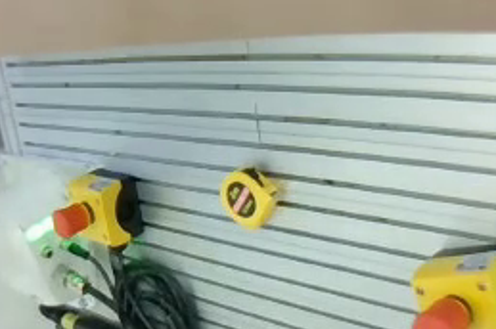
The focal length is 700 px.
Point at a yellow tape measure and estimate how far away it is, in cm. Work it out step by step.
Location: (249, 194)
Endpoints: (229, 176), (269, 217)
Apparent size = √((269 − 229)² + (217 − 176)²) = 57 px
Real size ≈ 6.0 cm
Depth = focal length × real size / apparent size = 700 × 6.0 / 57 = 73.7 cm
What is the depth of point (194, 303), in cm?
88.1
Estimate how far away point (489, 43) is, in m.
0.49
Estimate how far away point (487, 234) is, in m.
0.56
